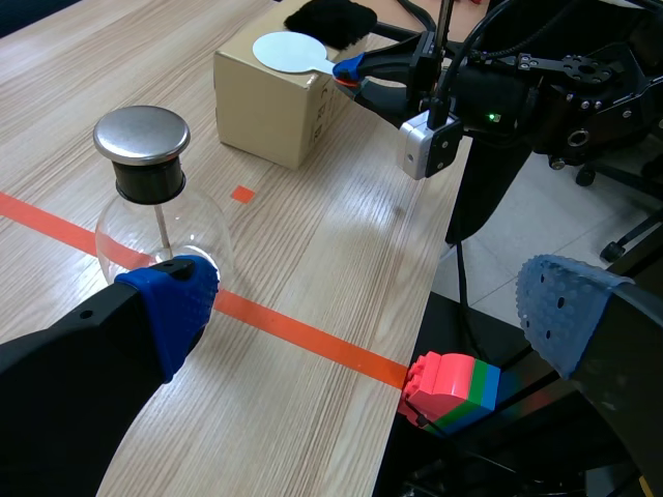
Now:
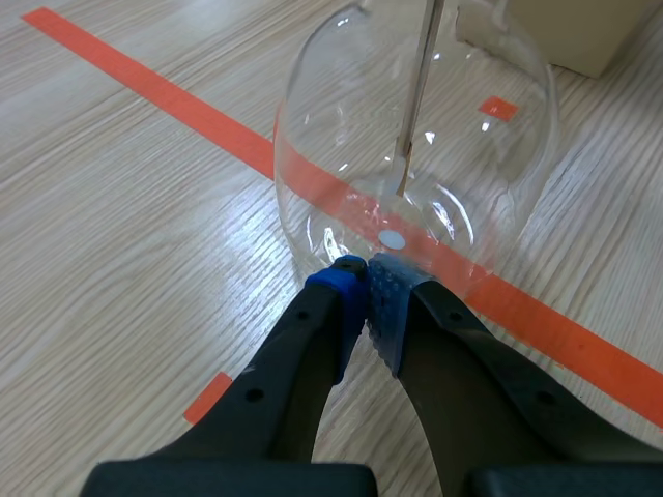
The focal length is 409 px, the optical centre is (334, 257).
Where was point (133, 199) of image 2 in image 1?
[9, 286]
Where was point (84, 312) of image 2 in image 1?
out of view
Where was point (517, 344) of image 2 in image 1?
[242, 324]
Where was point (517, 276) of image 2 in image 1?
[244, 292]
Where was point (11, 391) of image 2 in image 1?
out of view
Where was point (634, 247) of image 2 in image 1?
[303, 267]
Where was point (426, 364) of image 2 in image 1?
on the gripper
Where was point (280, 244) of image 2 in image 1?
hidden
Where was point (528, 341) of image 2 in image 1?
[248, 322]
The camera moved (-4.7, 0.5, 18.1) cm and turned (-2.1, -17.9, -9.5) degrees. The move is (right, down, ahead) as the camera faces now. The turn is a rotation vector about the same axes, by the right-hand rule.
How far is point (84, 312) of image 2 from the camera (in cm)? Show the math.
In image 1: out of view, so can't triangulate
Estimated depth ≈ 16.6 cm
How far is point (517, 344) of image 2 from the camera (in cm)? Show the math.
In image 1: (242, 324)
Lens distortion: small
With the camera's turn undone = (242, 324) rotated by (2.1, 17.9, 9.5) degrees = (363, 302)
Parallax in x = 363 - 517 = -154 px
Pixels from centre = 363 - 334 = 29 px
Depth = (focal length * move right - pixels from centre * move ahead) / parallax = (409 * (-4.7) - 29 * 18.1) / (-154) = (-1922.3 - 524.9) / (-154) = -2447.2 / (-154) = 15.9 cm
